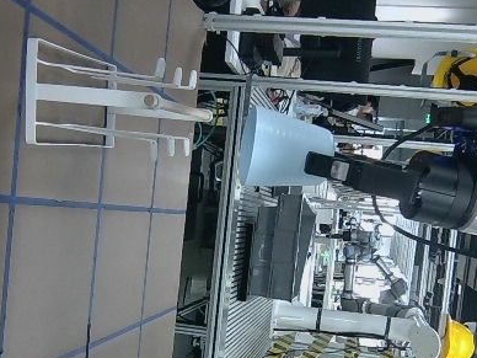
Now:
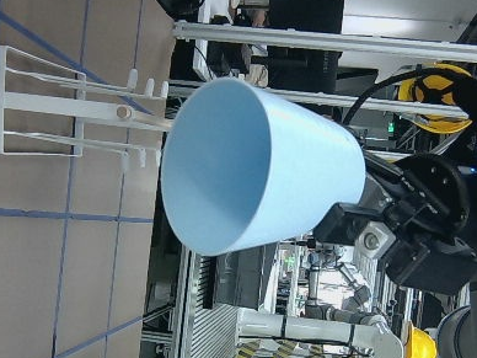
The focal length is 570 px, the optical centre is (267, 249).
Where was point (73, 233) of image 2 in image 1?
[106, 223]
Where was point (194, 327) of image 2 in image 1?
[229, 319]
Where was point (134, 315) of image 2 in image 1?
[168, 305]
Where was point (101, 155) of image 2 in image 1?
[132, 146]
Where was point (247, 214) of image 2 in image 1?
moved
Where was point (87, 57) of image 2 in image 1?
[118, 49]
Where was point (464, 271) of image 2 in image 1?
moved
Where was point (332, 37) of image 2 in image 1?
[364, 24]
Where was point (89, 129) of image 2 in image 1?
[121, 120]
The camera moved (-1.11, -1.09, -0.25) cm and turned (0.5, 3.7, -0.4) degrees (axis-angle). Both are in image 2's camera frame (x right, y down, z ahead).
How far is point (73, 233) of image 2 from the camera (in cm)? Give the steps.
Match in image 1: (106, 223)
Lens distortion: small
Without the rotation = (106, 223) rotated by (-0.5, -3.7, 0.4) degrees = (66, 226)
Shift in x = 66 − 73 = -7 px, too small to triangulate
Depth by eye ≈ 96.7 cm
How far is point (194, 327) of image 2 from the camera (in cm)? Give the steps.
Match in image 1: (229, 319)
Lens distortion: small
Without the rotation = (229, 319) rotated by (-0.5, -3.7, 0.4) degrees = (191, 324)
Shift in x = 191 − 194 = -3 px, too small to triangulate
Depth by eye ≈ 207.0 cm
